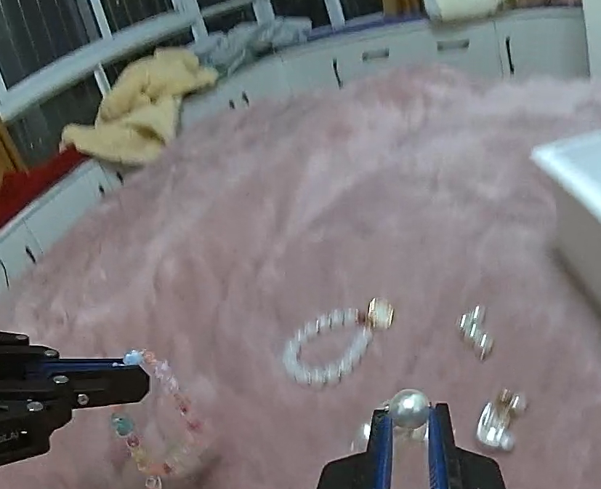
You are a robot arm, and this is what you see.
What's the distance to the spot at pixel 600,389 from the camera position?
8.4 inches.
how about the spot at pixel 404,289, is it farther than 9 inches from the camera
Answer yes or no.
Yes.
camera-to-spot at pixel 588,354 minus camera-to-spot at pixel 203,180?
-22.1 inches.
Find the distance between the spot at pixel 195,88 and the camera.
69.9 inches.
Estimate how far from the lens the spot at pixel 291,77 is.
84.4 inches.
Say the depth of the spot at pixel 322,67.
78.9 inches.
